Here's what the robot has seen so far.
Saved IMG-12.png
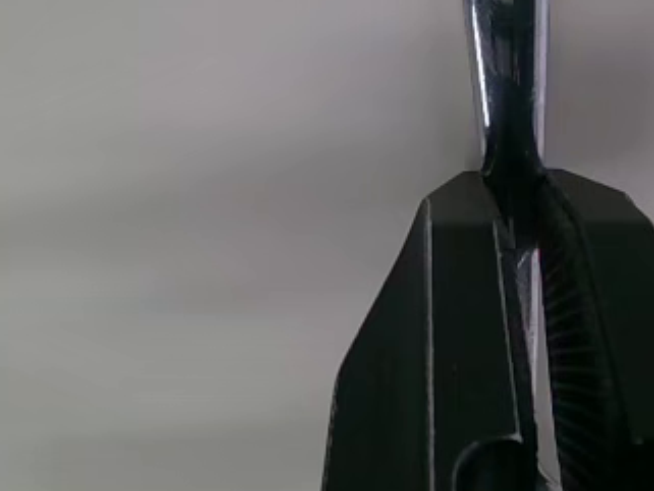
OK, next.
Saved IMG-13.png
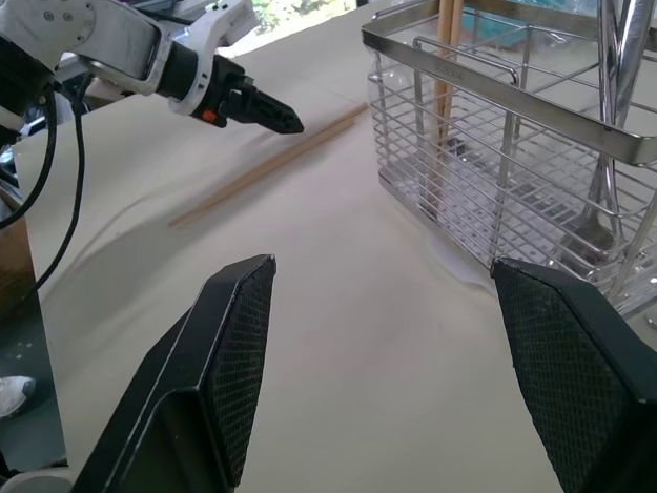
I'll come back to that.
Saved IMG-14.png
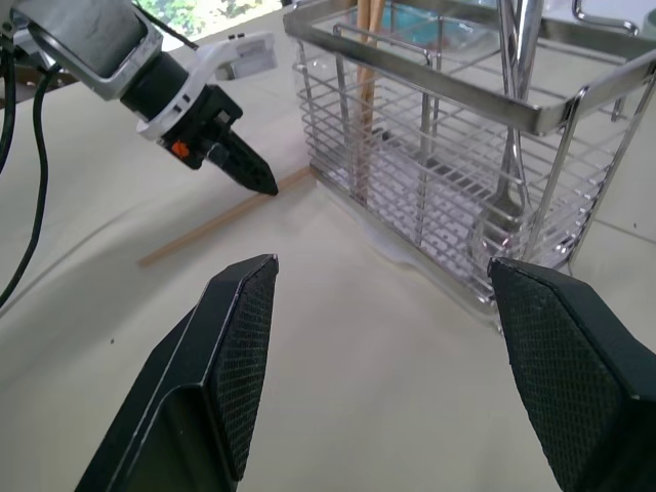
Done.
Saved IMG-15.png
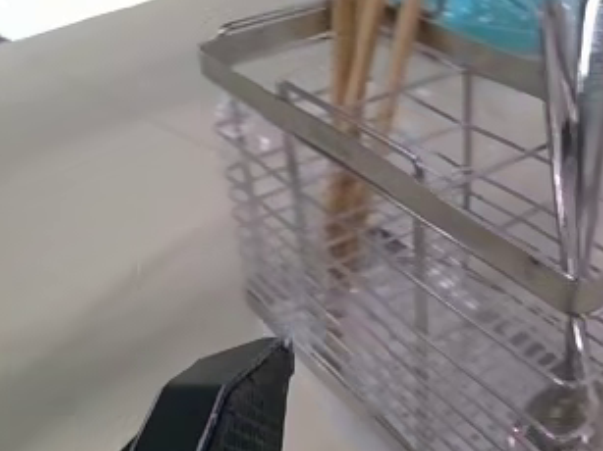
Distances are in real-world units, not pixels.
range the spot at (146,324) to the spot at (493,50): 9 inches
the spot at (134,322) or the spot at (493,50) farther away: the spot at (134,322)
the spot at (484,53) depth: 11 inches
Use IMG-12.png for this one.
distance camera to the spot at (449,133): 4 inches
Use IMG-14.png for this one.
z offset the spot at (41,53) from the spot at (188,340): 7 inches
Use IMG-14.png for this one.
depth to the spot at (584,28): 8 inches
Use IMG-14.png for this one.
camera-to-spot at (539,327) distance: 3 inches
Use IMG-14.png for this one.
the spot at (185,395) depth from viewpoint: 2 inches
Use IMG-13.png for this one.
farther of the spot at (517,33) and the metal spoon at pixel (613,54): the spot at (517,33)
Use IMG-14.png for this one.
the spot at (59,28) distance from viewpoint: 9 inches
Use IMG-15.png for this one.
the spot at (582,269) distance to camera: 7 inches
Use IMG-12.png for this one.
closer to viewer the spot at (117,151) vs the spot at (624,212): the spot at (624,212)
